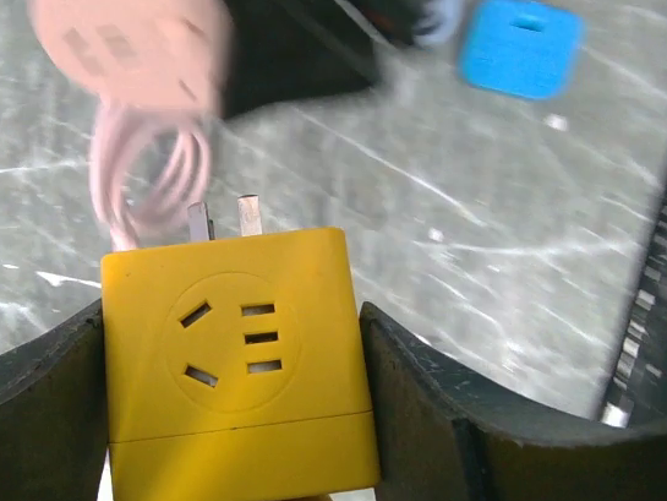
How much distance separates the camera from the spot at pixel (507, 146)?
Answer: About 37.3 cm.
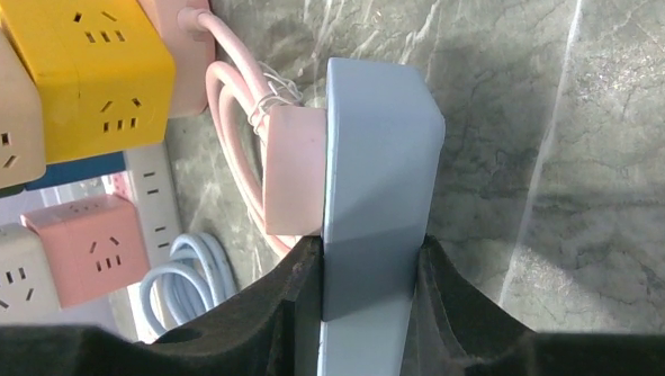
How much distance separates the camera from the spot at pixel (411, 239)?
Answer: About 12.6 cm.
